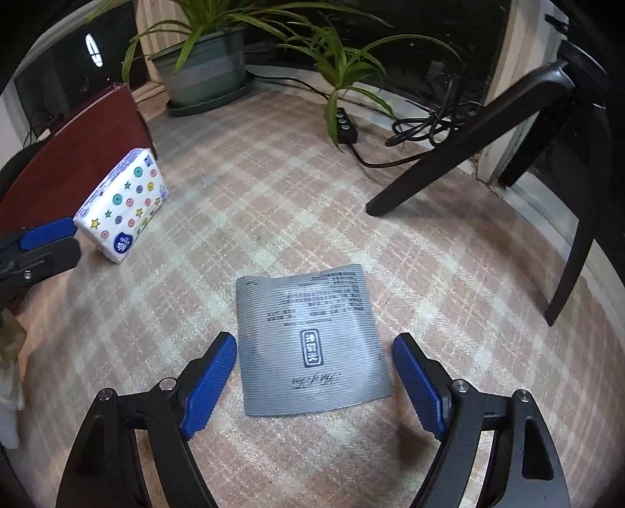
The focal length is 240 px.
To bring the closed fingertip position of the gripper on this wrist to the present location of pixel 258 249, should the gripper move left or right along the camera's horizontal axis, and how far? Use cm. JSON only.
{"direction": "left", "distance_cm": 3.5}

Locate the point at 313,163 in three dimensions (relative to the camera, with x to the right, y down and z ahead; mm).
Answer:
(-1, -90, 187)

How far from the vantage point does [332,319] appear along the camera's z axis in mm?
122

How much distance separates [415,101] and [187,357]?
0.332 meters

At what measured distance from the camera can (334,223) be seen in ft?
0.509

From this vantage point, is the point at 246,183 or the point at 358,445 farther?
the point at 246,183

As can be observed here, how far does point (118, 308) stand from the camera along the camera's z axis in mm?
126

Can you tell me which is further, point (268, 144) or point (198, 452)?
point (268, 144)

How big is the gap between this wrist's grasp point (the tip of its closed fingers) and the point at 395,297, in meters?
0.050

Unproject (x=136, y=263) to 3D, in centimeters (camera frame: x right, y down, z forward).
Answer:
(-13.1, -0.6, 14.2)

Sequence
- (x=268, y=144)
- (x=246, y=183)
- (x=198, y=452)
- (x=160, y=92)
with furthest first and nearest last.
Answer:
(x=160, y=92) → (x=268, y=144) → (x=246, y=183) → (x=198, y=452)

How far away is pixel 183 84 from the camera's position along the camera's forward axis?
213mm

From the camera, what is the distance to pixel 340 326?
0.120 m

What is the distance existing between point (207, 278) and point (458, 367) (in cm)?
15.5

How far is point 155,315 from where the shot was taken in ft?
0.409

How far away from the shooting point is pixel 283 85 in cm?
28.4

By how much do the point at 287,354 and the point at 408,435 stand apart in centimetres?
7.6

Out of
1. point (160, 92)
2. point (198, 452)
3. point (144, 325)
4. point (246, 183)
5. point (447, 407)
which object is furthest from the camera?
point (160, 92)

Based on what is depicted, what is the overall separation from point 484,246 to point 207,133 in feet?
0.974

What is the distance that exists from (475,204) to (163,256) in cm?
25.1

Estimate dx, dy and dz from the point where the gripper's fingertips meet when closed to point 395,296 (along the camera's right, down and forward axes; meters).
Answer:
(0.045, -0.023, 0.002)

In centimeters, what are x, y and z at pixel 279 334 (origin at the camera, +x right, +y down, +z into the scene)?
(-1.7, 3.1, 11.5)

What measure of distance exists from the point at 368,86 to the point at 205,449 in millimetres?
383

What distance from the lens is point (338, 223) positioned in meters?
0.155

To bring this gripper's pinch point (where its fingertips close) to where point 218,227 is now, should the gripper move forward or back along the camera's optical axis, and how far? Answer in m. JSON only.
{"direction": "forward", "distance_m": 0.026}

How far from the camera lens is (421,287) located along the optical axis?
0.438 feet

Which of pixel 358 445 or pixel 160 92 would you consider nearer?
pixel 358 445
